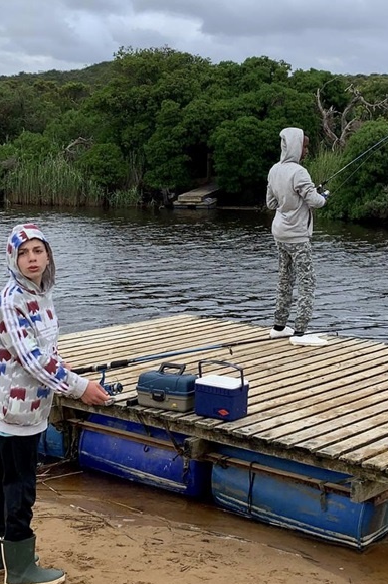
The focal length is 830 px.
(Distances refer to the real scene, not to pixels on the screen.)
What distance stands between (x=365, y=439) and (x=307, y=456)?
0.50 meters

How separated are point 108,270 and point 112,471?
13821mm

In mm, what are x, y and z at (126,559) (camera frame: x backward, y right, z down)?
(-5203, -428, 1681)

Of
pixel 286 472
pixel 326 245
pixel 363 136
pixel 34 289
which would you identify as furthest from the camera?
pixel 363 136

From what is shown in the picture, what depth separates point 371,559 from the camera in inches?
227

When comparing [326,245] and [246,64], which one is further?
[246,64]

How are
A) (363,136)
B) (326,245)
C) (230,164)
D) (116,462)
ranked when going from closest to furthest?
(116,462) < (326,245) < (363,136) < (230,164)

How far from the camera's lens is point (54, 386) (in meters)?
4.34

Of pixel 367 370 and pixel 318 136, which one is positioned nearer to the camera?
pixel 367 370

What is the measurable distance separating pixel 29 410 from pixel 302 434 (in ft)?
8.04

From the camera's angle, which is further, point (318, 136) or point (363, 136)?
point (318, 136)

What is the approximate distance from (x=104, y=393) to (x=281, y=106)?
38.0 m

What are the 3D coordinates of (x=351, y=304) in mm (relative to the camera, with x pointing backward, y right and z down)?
(-16424, 3120, 249)

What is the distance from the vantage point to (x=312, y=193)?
8687mm

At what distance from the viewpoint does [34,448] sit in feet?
14.9

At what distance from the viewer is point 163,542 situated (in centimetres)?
567

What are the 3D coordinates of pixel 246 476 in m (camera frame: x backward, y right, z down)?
(-6.46, 0.41, 1.44)

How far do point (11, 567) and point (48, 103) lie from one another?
185 ft

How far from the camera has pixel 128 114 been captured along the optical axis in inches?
1787

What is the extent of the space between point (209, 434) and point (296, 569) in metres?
1.40

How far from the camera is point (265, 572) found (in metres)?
5.22

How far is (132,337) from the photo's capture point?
9.93 metres

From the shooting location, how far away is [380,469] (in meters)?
5.50
